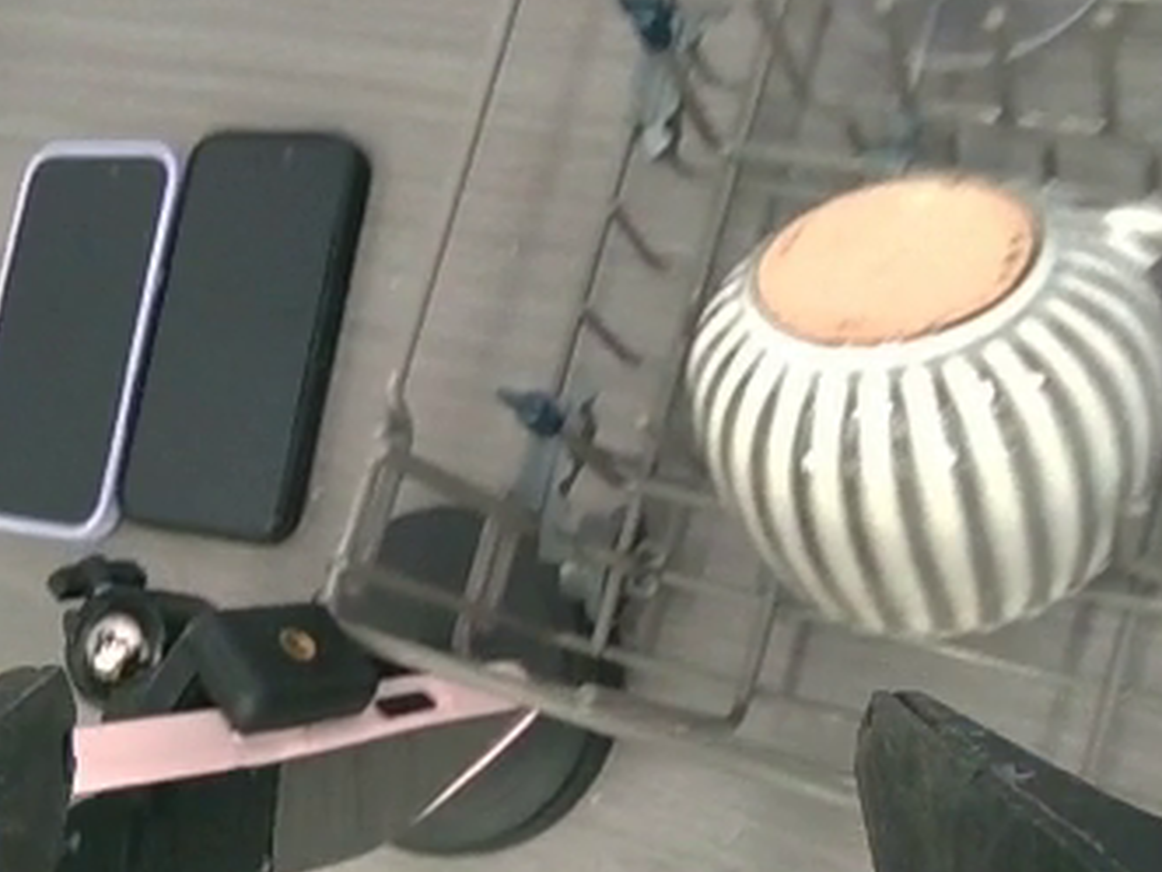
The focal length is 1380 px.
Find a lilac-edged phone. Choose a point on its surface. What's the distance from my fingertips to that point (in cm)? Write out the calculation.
Where the fingertips would meet: at (458, 710), depth: about 14.9 cm
Lilac-edged phone: at (71, 337), depth: about 51.3 cm
Ahead = object depth - fingertip depth = 51.3 - 14.9 = 36.4 cm
Right of the fingertips: about -15.2 cm
Down from the fingertips: about -9.6 cm
Distance = sqrt(ahead^2 + right^2 + down^2) = sqrt(36.4^2 + (-15.2)^2 + (-9.6)^2) = 40.6 cm
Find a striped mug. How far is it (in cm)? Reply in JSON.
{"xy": [936, 425], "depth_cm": 26.1}
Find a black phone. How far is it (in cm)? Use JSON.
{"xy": [246, 330], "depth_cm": 48.4}
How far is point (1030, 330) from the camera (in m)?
0.260
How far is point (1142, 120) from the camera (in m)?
0.380
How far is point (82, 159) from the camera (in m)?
0.526
